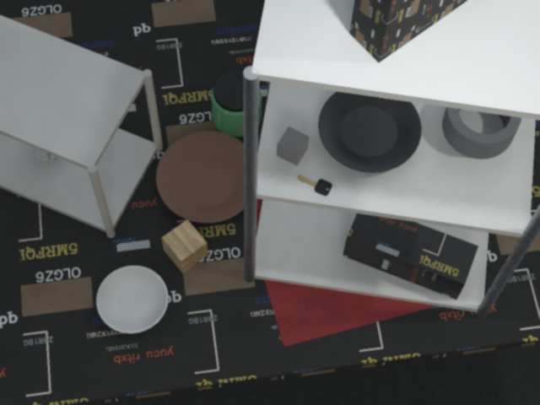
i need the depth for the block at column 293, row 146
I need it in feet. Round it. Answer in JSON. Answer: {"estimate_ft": 5}
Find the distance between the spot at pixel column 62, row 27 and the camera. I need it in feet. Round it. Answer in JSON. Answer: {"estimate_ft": 7}
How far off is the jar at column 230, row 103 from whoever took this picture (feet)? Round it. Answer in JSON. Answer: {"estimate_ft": 6}
